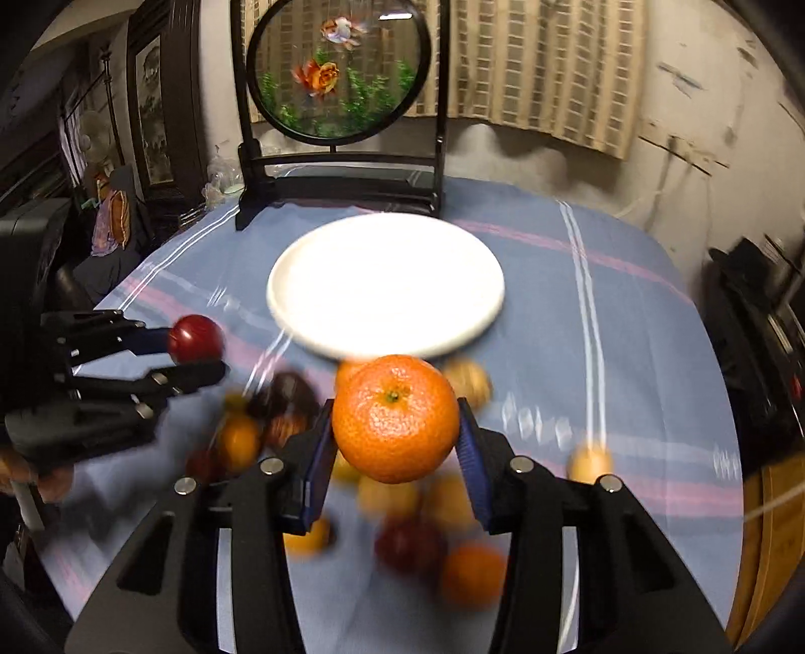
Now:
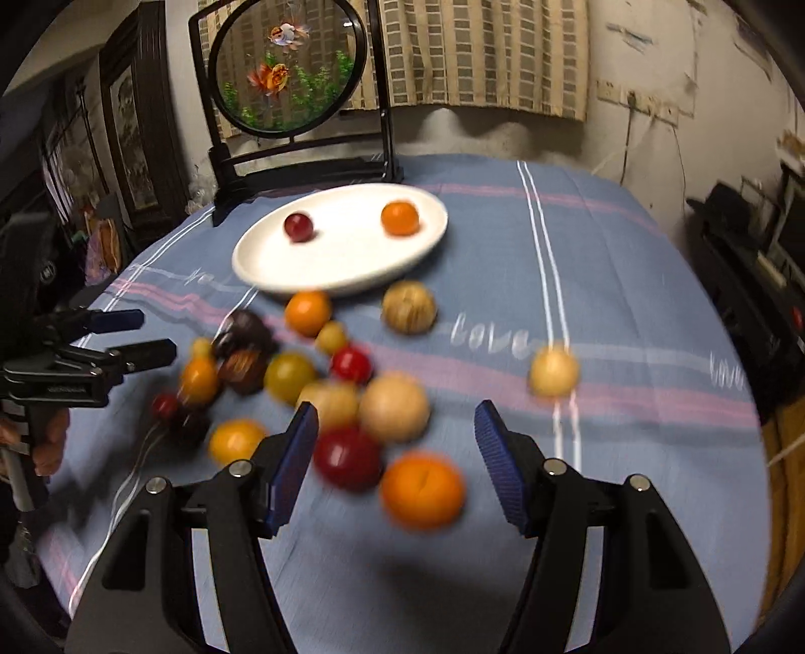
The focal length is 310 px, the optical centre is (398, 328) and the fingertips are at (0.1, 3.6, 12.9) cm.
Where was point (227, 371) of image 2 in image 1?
[271, 439]
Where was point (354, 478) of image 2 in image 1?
[415, 564]
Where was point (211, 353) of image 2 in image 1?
[249, 410]
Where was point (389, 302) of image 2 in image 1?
[446, 379]
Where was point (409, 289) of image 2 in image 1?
[467, 368]
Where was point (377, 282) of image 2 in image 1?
[432, 354]
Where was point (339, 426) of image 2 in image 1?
[402, 516]
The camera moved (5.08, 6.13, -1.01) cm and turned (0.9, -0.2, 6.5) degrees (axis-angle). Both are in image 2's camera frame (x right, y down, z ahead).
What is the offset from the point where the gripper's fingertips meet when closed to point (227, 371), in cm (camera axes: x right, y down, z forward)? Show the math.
Same point in image 1: (271, 439)
Lens distortion: too large to triangulate
Estimated depth: about 21.6 cm
Right of the camera: about -13.6 cm
Down from the camera: about 3.4 cm
From the fingertips = (right, down, depth) - fingertips = (-13.6, 3.4, 21.6) - (0.1, 3.6, 12.9) = (-13.7, -0.2, 8.7) cm
Would closing now pinch that exact spot? no
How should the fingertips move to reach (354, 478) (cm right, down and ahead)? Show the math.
Same point in image 1: (415, 564)
Lens distortion: too large to triangulate
Estimated depth: about 14.7 cm
Right of the camera: about -2.3 cm
Down from the camera: about 7.8 cm
From the fingertips = (right, down, depth) - fingertips = (-2.3, 7.8, 14.7) - (0.1, 3.6, 12.9) = (-2.4, 4.2, 1.8) cm
Would closing now pinch that exact spot? no
